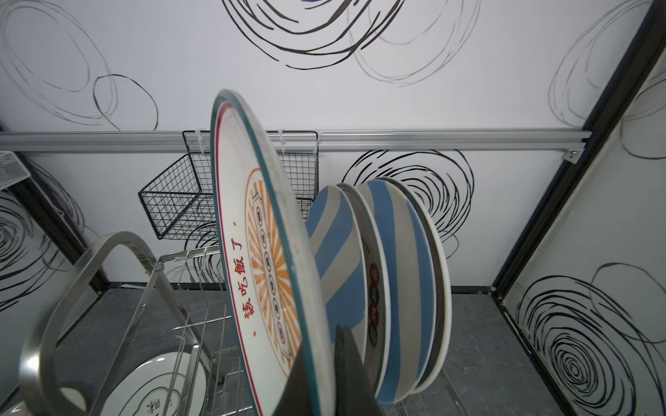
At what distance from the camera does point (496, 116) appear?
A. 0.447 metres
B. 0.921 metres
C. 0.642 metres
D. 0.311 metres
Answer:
A. 0.447 metres
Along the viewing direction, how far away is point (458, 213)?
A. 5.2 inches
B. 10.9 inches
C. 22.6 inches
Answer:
C. 22.6 inches
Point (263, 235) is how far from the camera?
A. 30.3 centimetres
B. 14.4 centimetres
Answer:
B. 14.4 centimetres
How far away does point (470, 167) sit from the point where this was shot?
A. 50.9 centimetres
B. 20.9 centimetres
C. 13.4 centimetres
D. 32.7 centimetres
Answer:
A. 50.9 centimetres
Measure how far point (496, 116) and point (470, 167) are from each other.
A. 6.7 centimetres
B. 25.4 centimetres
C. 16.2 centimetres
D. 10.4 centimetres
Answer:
D. 10.4 centimetres
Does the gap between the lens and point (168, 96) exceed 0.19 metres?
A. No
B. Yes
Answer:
B. Yes
